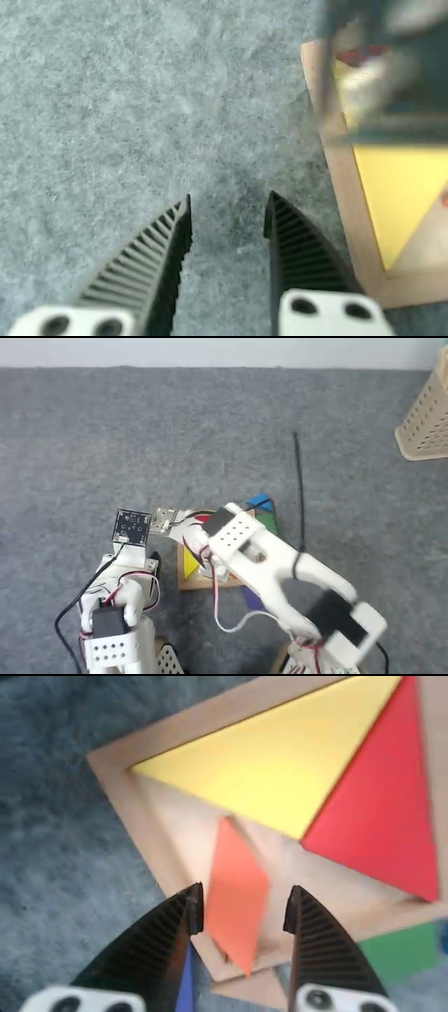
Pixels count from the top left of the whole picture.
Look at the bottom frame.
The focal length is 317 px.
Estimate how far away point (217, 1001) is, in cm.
18.5
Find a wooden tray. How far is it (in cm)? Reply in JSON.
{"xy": [134, 816], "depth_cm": 12.9}
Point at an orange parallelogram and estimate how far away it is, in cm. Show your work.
Location: (238, 894)
Endpoints: (208, 892), (267, 901)
Span in pixels = √((267 − 208)² + (901 − 892)²) = 60 px
Real span ≈ 2.8 cm
Depth = focal length × real span / span in pixels = 317 × 2.8 / 60 = 14.8 cm
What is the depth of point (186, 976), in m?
0.166
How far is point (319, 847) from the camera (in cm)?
13.0
